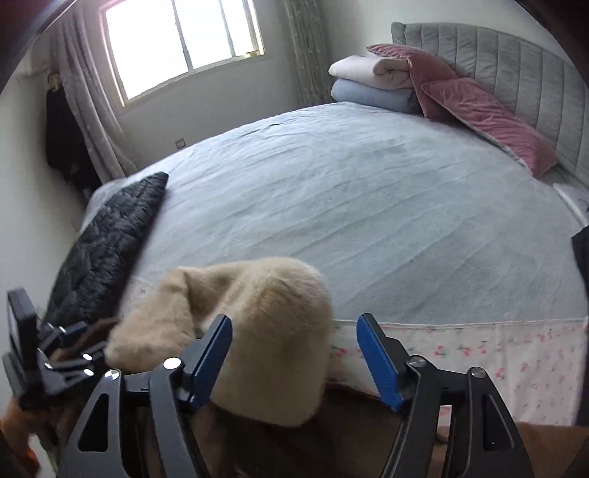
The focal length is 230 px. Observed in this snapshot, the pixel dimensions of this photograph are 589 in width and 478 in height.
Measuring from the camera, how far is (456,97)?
2.088ft

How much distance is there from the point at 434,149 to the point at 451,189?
235 mm

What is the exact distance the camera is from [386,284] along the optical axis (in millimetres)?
283

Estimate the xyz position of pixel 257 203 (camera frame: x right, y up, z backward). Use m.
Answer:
(-0.079, 0.109, -0.459)

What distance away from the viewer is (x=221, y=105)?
5.178 feet

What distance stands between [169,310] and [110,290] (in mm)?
207

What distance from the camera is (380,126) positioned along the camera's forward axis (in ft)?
2.272

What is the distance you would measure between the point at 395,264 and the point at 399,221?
0.322 ft

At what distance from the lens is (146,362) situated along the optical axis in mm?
164

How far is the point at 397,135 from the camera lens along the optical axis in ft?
2.031

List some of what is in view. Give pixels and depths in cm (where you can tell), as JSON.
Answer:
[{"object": "bed", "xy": [350, 205], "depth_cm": 41.1}, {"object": "headboard", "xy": [515, 85]}, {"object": "cream fur collar", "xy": [257, 324]}]

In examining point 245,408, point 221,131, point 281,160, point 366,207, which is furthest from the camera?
point 221,131

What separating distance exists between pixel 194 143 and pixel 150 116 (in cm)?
49.5

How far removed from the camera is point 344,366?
0.703 feet

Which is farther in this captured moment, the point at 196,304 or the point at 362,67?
the point at 362,67

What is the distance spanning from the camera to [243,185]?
0.522 m

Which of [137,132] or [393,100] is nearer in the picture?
[393,100]

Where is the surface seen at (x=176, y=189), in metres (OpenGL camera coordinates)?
(-0.351, 0.193, -0.584)
